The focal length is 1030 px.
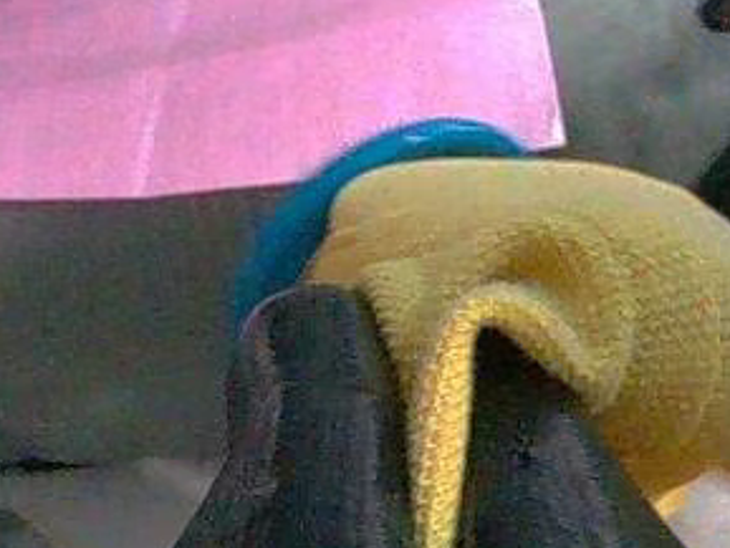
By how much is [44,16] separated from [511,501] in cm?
91.9

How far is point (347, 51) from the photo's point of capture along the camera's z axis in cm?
76.0

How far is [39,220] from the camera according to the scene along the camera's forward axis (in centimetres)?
71.4

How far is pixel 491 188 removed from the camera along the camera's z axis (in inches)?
3.84

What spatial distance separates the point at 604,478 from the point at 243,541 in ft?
0.077

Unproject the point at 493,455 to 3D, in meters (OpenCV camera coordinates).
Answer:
(0.008, 0.012, 0.067)

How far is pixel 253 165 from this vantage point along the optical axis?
2.297 ft

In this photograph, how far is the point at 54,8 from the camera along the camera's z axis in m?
0.905

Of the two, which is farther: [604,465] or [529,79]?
[529,79]

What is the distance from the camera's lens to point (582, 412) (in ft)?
0.241

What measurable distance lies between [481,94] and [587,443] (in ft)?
2.145

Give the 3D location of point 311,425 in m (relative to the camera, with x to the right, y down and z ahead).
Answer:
(-0.004, 0.010, 0.068)

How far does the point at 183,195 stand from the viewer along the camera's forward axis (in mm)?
697

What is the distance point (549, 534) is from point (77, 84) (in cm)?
78.2

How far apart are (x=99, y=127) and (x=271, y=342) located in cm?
69.9

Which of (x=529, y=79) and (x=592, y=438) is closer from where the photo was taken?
(x=592, y=438)

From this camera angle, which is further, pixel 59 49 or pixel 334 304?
pixel 59 49

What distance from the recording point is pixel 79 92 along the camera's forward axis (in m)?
0.778

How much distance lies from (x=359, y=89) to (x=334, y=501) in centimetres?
68.2

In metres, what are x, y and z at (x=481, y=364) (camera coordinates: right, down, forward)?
(0.008, 0.007, 0.075)

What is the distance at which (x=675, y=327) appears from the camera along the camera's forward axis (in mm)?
84
